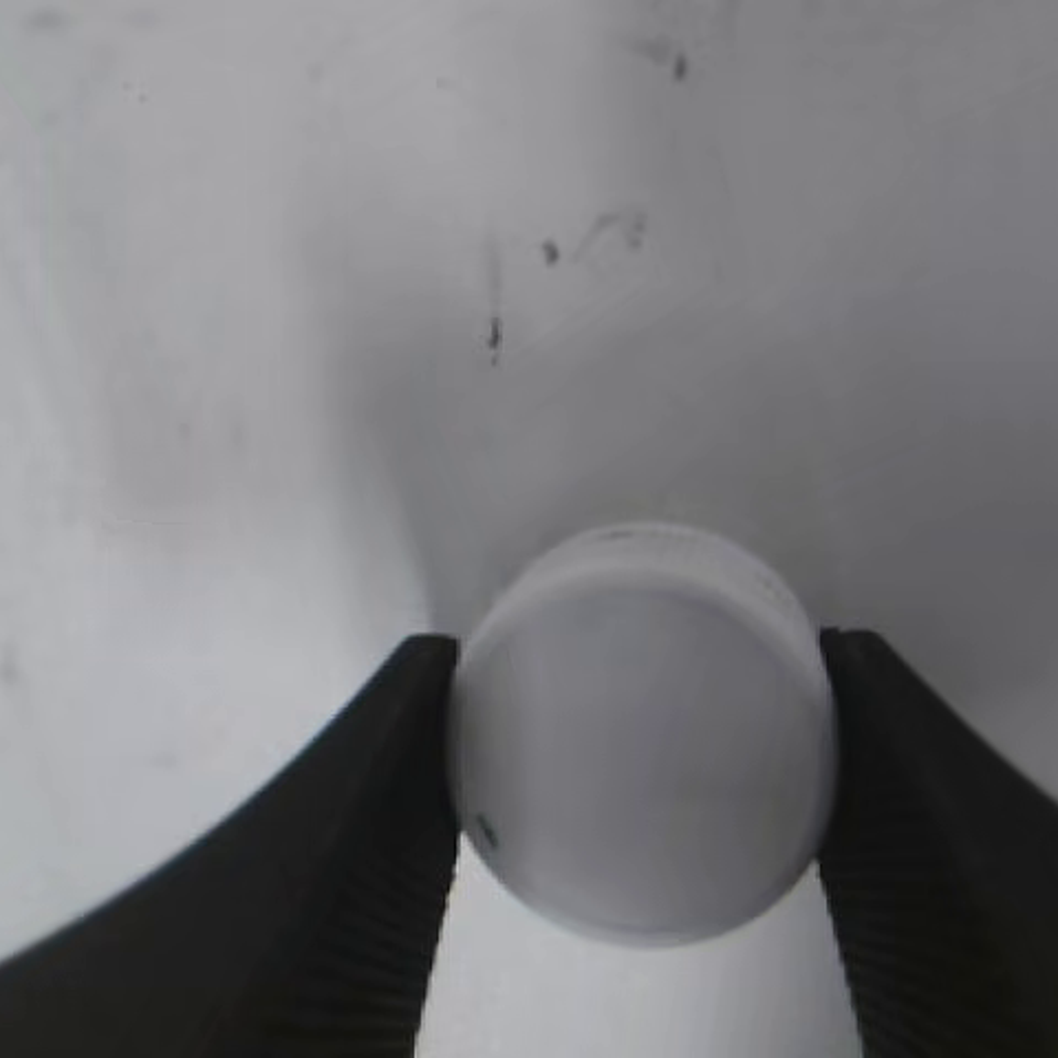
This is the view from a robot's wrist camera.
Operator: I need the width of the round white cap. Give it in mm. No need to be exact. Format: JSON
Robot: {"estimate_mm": 38}
